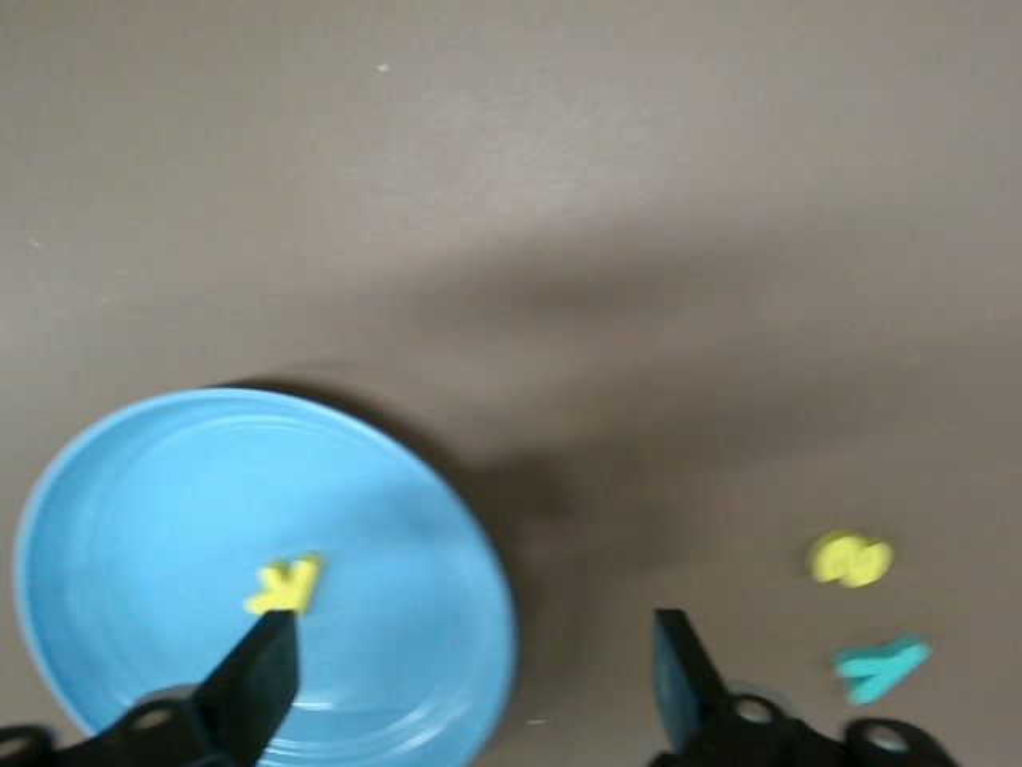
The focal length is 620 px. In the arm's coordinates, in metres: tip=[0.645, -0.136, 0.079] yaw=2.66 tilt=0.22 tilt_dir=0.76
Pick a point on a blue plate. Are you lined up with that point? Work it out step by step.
Blue plate: pixel (157, 515)
Going straight down, the gripper lands at: (504, 484)
Gap right in the picture ≈ -0.138 m
Gap up in the picture ≈ -0.009 m
Picture right, in the arm's axes = (cos(yaw), sin(yaw)) = (cos(2.66), sin(2.66)) = (-0.886, 0.463)
Picture up, in the arm's axes = (-sin(yaw), cos(yaw)) = (-0.463, -0.886)
Move = gap right * picture right + gap up * picture up = -0.138 * (-0.886, 0.463) + (-0.009) * (-0.463, -0.886) = (0.126, -0.056) m
New position = tip + move = (0.645, -0.136) + (0.126, -0.056) = (0.771, -0.192) m
Distance to move = sqrt(0.126^2 + (-0.056)^2) = 0.138 m
Lined up (within 0.02 m)? 0.138 >= 0.02, so no
